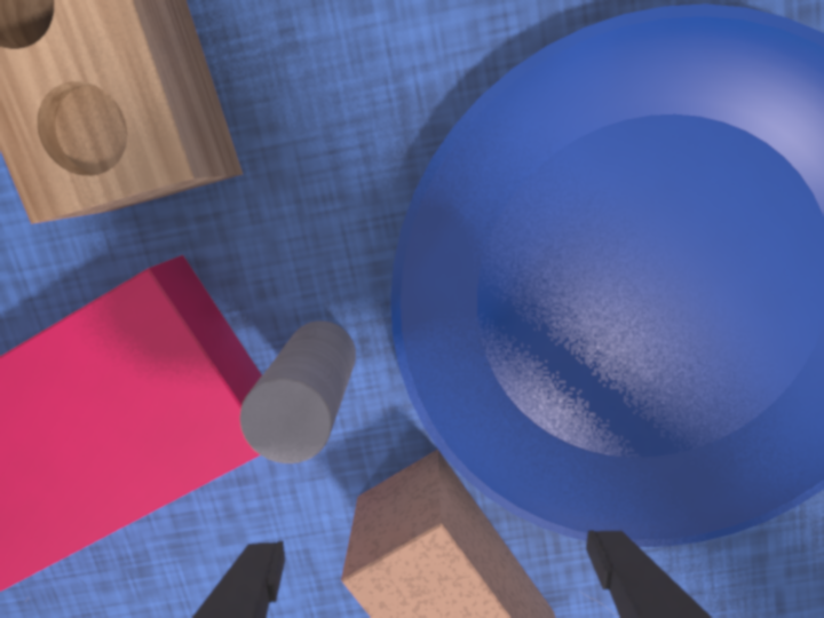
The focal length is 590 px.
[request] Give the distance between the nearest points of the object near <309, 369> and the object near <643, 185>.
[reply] 1.9 centimeters
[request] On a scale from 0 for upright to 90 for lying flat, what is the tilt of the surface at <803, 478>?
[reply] 57 degrees
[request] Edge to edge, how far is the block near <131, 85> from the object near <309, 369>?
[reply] 6.8 centimeters
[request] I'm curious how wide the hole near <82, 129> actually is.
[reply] 2.9 centimeters
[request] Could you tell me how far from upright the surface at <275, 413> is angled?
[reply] 90 degrees
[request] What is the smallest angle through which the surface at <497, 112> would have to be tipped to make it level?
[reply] 30 degrees
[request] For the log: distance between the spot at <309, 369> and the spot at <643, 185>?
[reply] 15.0 centimeters
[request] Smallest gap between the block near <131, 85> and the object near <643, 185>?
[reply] 6.9 centimeters
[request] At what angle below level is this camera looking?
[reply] 76 degrees
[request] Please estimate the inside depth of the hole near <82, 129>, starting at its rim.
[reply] 1.0 centimeters
